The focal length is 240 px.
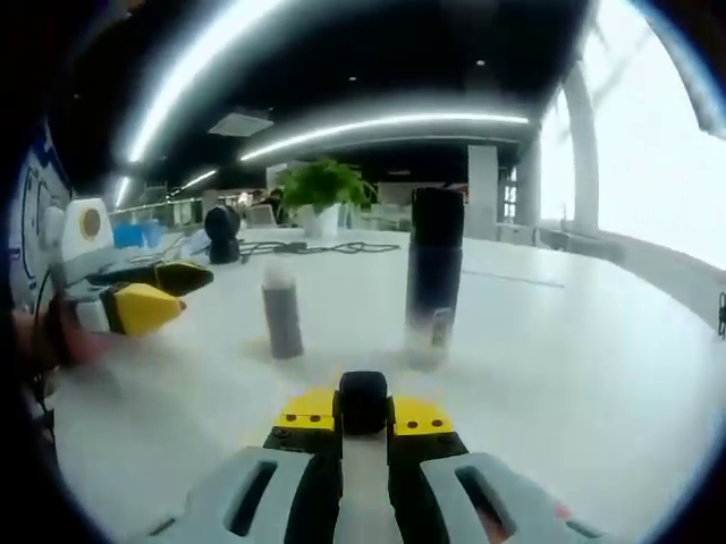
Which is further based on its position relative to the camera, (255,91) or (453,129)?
(453,129)

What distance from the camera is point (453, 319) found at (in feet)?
0.52

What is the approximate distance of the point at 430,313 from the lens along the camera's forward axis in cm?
15.4

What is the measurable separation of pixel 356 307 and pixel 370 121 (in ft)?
12.94

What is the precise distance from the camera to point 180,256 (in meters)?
0.43

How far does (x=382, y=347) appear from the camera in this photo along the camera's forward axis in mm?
192

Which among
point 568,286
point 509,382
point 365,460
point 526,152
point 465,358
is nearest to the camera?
point 365,460

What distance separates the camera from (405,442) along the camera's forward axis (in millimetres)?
66

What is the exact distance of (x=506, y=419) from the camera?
0.347 ft

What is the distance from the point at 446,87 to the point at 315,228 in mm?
2983

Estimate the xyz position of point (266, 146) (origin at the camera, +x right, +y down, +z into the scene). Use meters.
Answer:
(-2.020, -2.499, 3.731)

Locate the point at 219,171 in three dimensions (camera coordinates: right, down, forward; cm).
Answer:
(-322.2, -225.4, 394.1)

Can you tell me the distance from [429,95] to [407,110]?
0.51m

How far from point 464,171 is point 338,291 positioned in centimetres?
523.2

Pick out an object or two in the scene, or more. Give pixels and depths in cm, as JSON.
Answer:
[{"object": "bottle", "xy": [281, 321], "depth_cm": 16.5}, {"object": "small black cap", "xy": [363, 397], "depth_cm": 10.3}, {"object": "tall black cylinder", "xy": [436, 272], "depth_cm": 14.7}, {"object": "potted plant", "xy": [323, 190], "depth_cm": 76.7}]

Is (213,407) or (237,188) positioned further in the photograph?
(237,188)

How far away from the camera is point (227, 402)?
0.12 m

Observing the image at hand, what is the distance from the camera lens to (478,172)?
4347mm
